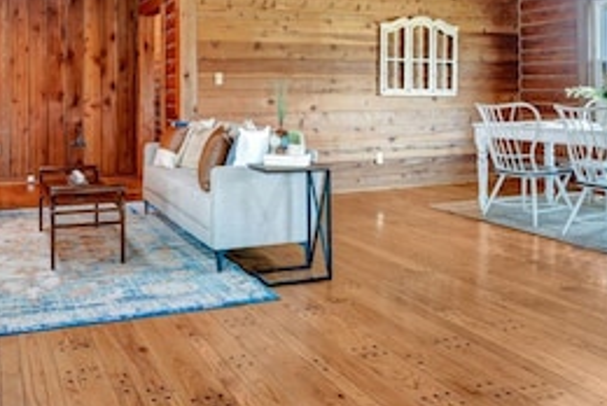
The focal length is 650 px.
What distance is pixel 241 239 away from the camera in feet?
13.2

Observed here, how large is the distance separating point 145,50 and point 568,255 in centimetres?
543

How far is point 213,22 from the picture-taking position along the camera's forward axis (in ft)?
20.2

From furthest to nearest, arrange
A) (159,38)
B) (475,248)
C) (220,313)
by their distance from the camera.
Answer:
(159,38) → (475,248) → (220,313)

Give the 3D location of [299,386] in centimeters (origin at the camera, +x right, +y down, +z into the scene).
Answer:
(-3, 66, 255)

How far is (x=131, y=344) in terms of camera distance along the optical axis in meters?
2.87

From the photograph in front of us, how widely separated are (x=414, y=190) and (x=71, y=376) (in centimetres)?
534

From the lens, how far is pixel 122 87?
7.86 meters

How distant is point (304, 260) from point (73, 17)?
16.1ft

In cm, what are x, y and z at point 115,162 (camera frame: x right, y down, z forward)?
(-238, -54, 801)

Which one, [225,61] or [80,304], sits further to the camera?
[225,61]

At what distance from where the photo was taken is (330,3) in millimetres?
6790

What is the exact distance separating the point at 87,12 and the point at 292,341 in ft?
19.5

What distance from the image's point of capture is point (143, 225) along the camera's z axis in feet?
16.8

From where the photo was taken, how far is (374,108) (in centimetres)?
727

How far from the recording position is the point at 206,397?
2.42m

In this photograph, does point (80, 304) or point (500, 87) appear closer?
point (80, 304)

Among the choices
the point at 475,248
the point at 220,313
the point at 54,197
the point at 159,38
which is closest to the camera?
the point at 220,313

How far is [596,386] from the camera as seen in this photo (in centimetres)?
265

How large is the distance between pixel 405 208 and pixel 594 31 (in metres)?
3.12

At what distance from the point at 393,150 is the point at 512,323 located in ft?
14.2

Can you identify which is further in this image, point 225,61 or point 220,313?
point 225,61

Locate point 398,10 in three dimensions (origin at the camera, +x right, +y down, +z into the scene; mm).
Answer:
(1046, -2200, 7233)
